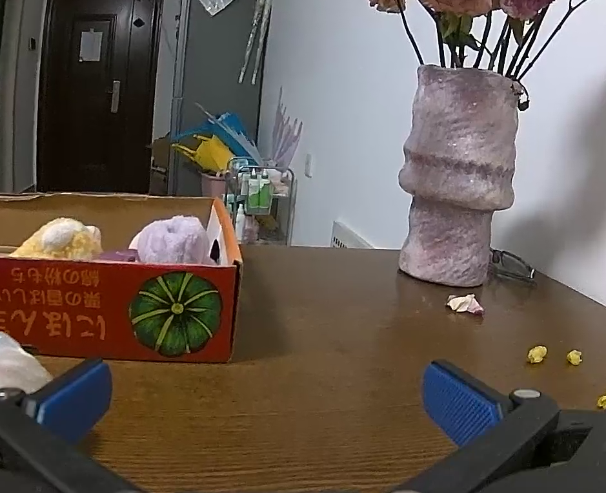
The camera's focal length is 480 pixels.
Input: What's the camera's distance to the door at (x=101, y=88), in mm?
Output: 4239 mm
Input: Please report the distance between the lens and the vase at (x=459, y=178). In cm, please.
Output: 48.9 cm
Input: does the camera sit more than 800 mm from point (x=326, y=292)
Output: nope
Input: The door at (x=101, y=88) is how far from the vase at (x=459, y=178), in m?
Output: 4.561 m
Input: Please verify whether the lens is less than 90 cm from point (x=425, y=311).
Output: yep
